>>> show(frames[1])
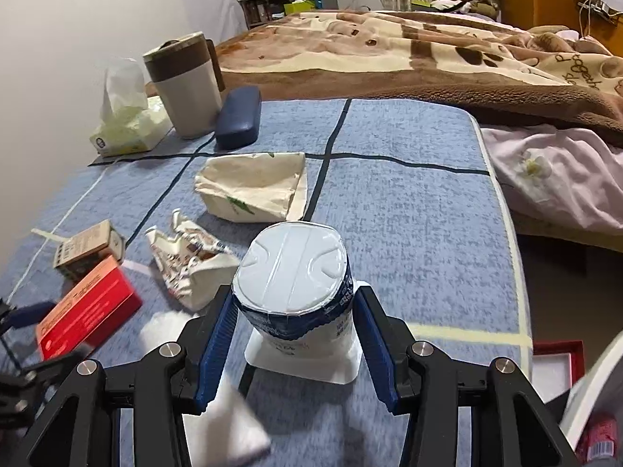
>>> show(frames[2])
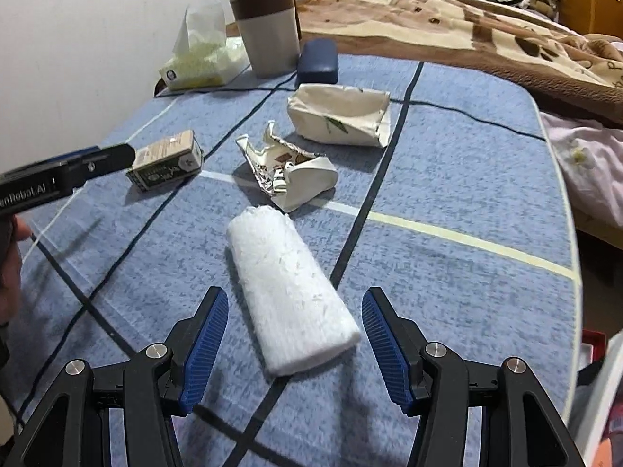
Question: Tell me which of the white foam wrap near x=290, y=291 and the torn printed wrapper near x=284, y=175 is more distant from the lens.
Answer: I'd go with the torn printed wrapper.

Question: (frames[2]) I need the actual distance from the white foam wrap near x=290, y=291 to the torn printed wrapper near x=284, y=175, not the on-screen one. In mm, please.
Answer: approx 86mm

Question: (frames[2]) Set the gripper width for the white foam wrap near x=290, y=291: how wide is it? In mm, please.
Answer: It's about 46mm across.

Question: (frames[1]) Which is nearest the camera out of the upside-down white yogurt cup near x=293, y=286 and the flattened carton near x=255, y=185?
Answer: The closer one is the upside-down white yogurt cup.

